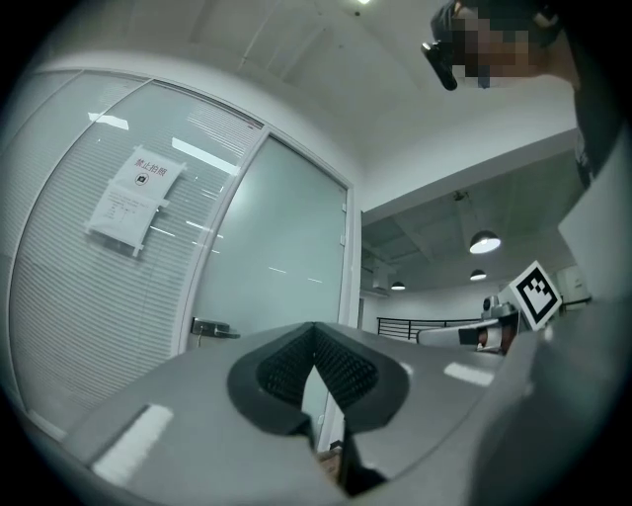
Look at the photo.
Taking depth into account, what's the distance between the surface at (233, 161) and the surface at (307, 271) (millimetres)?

743

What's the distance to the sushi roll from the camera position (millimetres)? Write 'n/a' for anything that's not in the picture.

n/a

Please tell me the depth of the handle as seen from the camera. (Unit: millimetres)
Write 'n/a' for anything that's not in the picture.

500

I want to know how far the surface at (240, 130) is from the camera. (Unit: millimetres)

731

